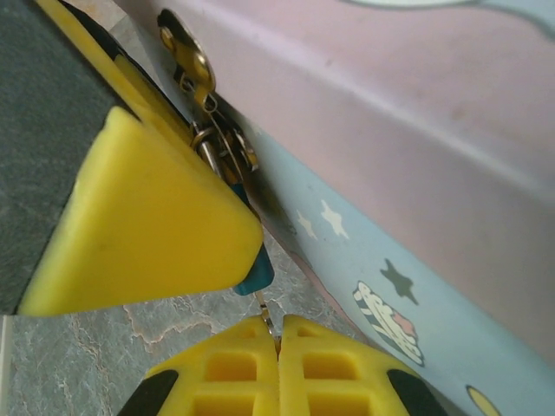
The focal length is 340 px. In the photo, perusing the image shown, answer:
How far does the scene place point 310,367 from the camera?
0.235 ft

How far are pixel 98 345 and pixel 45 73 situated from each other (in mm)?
224

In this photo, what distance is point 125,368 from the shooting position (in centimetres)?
20.0

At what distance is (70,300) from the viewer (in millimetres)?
52

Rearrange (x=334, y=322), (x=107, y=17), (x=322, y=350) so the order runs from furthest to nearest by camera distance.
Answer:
(x=107, y=17), (x=334, y=322), (x=322, y=350)

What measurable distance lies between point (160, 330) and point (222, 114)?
0.170m

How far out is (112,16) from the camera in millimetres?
537

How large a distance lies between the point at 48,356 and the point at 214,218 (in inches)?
9.97

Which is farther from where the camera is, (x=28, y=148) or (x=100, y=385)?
(x=100, y=385)

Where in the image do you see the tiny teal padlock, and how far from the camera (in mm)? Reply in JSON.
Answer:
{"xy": [258, 277], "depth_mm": 81}

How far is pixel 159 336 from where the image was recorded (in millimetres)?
199

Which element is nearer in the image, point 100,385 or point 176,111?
point 176,111

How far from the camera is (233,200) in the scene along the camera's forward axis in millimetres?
67

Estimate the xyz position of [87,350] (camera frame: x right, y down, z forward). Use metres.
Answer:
(-0.128, 0.096, 0.222)

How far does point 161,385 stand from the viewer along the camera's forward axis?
0.060 meters

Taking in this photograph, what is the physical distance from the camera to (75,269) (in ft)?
0.163

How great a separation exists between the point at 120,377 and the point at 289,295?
117 millimetres

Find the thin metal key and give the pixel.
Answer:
(268,321)

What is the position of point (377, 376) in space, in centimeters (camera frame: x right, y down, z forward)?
(1.8, 3.2, 6.2)
